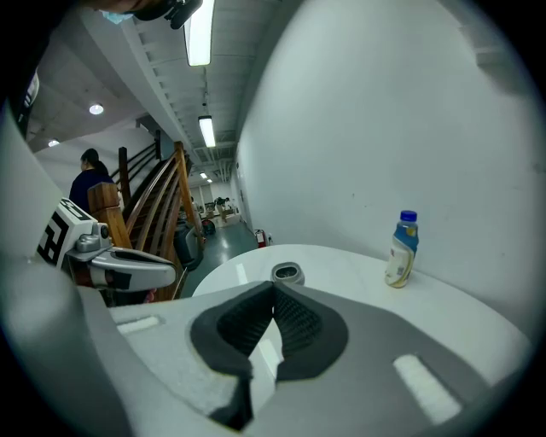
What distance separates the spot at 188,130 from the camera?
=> Approx. 85.5in
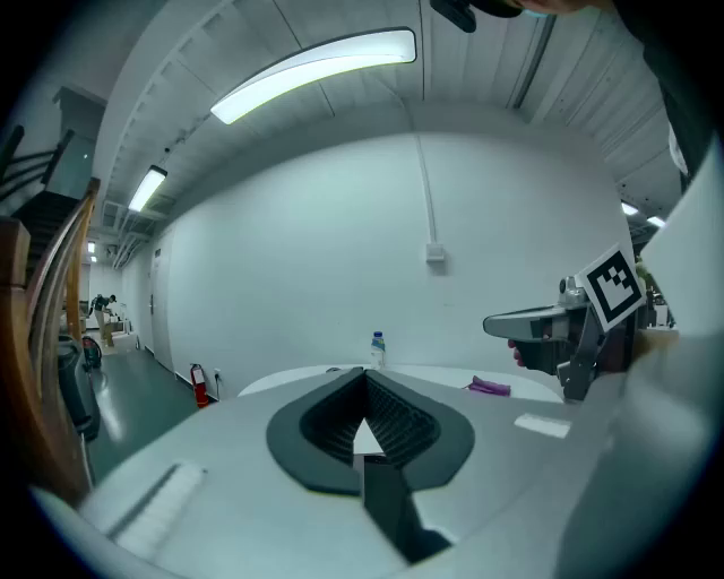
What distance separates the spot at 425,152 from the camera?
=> Approx. 34.9in
